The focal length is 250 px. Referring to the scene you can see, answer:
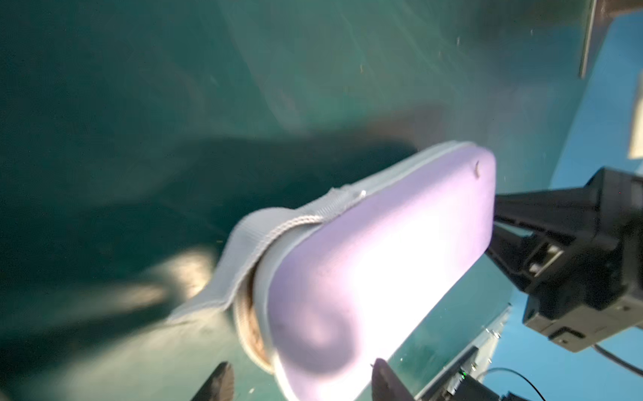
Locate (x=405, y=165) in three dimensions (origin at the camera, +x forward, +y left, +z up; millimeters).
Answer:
(140, -44, 17)

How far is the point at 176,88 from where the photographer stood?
0.267 ft

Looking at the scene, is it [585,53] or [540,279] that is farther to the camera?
[585,53]

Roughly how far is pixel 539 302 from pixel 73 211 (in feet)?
0.812

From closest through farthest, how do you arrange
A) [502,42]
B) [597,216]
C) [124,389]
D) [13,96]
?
[13,96] → [124,389] → [597,216] → [502,42]

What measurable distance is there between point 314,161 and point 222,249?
59mm

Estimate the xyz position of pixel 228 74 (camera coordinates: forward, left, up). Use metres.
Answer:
(0.091, 0.034, 0.042)

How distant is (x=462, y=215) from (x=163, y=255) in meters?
0.152

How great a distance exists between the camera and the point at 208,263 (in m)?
0.103

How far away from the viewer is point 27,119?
0.199 feet

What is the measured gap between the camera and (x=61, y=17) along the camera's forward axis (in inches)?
2.42

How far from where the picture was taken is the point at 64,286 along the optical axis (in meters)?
0.073

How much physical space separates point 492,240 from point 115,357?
23.2 centimetres

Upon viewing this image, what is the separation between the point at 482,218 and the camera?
167 millimetres

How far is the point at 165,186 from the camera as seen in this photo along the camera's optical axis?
0.280 feet

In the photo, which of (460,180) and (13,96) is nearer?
(13,96)

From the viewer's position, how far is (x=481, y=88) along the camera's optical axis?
0.223 metres

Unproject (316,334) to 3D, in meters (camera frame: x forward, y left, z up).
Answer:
(0.087, 0.002, -0.045)

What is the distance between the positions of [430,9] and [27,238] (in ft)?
0.664

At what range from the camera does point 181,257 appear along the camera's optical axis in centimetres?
9.5

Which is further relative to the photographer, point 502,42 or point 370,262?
point 502,42

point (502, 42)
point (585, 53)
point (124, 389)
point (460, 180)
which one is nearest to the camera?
point (124, 389)

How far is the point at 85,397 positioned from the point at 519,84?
38.3cm
